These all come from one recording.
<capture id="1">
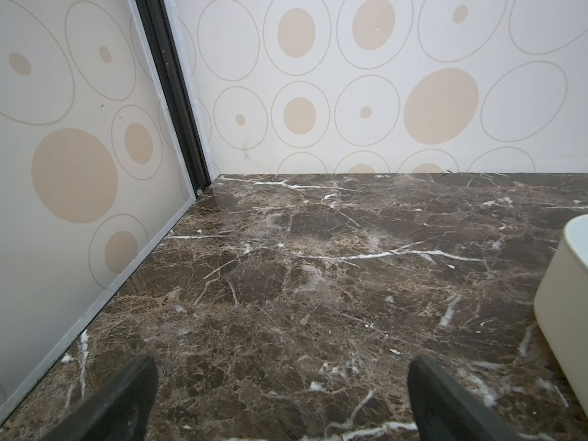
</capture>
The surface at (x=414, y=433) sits 165 millimetres from the camera.
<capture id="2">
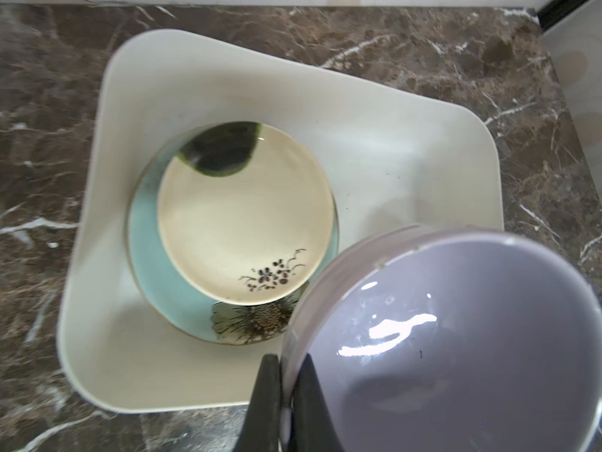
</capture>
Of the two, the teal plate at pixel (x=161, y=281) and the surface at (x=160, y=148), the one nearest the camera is the teal plate at pixel (x=161, y=281).
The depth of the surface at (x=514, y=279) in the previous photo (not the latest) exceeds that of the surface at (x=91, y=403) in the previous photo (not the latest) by 193 millimetres.
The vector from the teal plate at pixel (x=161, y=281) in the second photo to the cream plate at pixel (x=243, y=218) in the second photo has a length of 87 millimetres.
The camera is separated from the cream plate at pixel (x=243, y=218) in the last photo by 232 millimetres.
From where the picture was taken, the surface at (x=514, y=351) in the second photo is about 116 millimetres away.
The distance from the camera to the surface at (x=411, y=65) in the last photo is 365 millimetres.
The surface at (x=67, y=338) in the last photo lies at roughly 146 millimetres from the camera.
